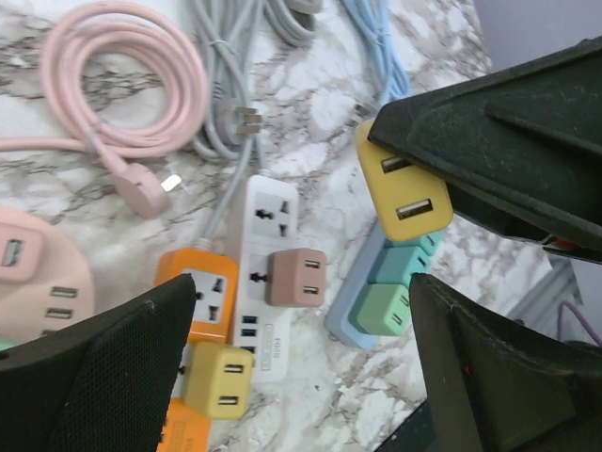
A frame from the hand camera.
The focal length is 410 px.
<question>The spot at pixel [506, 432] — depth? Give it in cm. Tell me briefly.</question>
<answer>It's about 7.3 centimeters away.</answer>
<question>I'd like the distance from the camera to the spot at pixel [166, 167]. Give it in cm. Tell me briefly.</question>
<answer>I'd estimate 31.4 centimeters.</answer>
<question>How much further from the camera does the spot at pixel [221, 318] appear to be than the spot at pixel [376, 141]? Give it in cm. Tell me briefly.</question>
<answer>By about 16.2 centimeters.</answer>
